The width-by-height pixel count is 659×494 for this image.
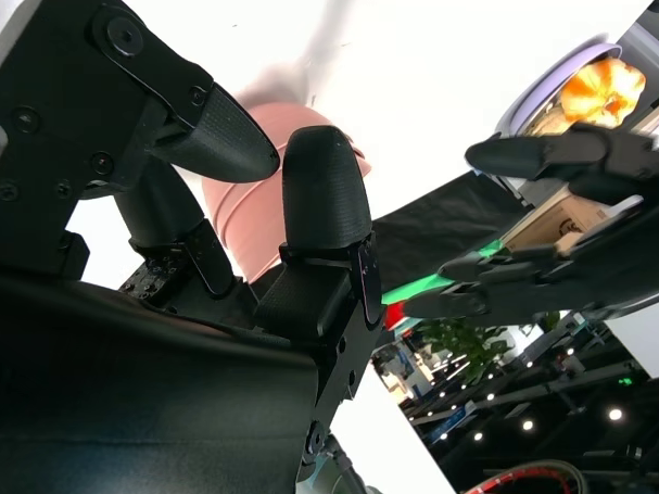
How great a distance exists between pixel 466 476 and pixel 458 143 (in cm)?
461.3

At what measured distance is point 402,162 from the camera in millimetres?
577

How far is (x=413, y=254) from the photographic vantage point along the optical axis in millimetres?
950

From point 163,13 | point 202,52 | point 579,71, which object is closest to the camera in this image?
point 163,13

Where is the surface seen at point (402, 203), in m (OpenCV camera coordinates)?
(0.126, -0.075, 0.743)

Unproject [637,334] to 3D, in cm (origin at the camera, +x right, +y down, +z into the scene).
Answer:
(164.1, 46.8, 224.5)

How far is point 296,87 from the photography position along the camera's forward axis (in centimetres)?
32.1

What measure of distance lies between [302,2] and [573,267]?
214 millimetres

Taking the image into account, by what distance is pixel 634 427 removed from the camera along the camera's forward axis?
322.1 centimetres

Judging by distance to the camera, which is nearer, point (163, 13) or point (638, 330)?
point (163, 13)

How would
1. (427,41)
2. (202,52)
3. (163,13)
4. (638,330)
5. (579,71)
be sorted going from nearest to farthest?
(163,13)
(202,52)
(427,41)
(579,71)
(638,330)

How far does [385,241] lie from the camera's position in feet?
3.110

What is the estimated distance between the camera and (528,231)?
6.583 ft

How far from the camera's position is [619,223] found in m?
0.201

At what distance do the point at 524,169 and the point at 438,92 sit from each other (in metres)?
0.253

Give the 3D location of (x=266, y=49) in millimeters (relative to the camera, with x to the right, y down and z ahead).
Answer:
(-40, -126, 272)

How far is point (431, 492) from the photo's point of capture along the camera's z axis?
181.5cm

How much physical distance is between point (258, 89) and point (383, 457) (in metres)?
1.934

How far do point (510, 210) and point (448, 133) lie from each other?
1.785 ft

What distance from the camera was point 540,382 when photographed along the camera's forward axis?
407.7 cm

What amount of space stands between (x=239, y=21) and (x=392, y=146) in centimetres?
29.8

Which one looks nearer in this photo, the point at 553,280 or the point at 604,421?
the point at 553,280

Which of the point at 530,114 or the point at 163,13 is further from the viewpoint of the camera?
the point at 530,114
